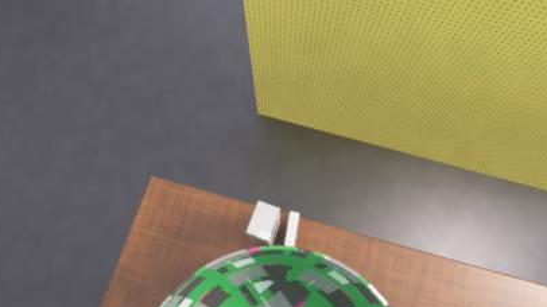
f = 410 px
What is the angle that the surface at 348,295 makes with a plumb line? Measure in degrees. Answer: 18°
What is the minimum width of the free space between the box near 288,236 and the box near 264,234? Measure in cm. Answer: 0.9 cm
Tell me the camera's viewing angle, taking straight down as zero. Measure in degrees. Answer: 16°
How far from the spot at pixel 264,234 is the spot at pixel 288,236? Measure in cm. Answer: 6.5 cm
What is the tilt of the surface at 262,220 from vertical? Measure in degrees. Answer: 90°
